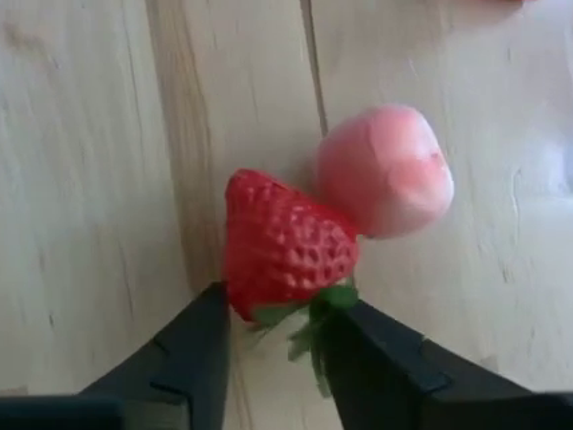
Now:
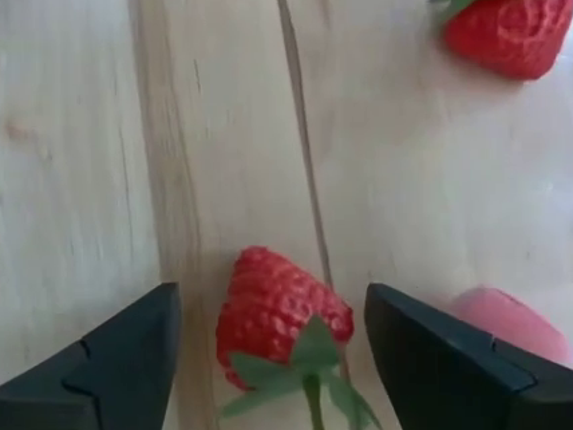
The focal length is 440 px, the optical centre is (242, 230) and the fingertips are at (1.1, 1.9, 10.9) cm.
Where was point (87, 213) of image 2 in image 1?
[97, 123]
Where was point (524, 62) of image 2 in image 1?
out of view
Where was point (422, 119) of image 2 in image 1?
[425, 33]
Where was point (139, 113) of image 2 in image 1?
[147, 20]
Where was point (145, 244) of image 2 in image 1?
[156, 155]
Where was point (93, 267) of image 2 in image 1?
[104, 178]
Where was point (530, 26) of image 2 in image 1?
out of view
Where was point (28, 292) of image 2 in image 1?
[39, 204]
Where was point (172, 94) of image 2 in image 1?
[179, 5]
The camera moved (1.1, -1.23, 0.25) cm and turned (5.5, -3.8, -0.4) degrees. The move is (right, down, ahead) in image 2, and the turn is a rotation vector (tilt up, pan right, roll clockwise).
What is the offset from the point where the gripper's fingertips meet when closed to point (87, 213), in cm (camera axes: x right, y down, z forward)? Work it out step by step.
Match in image 1: (97, 123)
Lens distortion: small
Corrected for the turn = (97, 123) rotated by (-5.5, 3.8, 0.4) degrees = (132, 168)
Shift in x = 132 − 87 = 45 px
Pixels from centre = 132 − 242 = -110 px
Depth = (focal length × move right − pixels from centre × move ahead) / shift = (440 × 1.1 − (-110) × 0.25) / 45 = (484 − (-27.5)) / 45 = 511.5 / 45 = 11.4 cm
Right of the camera = (x − centre x) × depth / focal length = (87 − 242) × 11.4 / 440 = -4.0 cm
Down from the camera = (y − centre y) × depth / focal length = (213 − 230) × 11.4 / 440 = -0.4 cm
Offset = (right, down, depth) − fingertips = (-4.0, -0.4, 11.4) − (1.1, 1.9, 10.9) = (-5.1, -2.3, 0.5) cm
Between the fingers? no
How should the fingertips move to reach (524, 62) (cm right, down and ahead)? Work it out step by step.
Match in image 1: out of view, so can't triangulate
Estimated depth ≈ 12.2 cm
Right of the camera = (x − centre x) × depth / focal length = (524 − 242) × 12.2 / 440 = 7.8 cm
Down from the camera = (y − centre y) × depth / focal length = (62 − 230) × 12.2 / 440 = -4.7 cm
Offset = (right, down, depth) − fingertips = (7.8, -4.7, 12.2) − (1.1, 1.9, 10.9) = (6.7, -6.6, 1.3) cm
Between the fingers? no
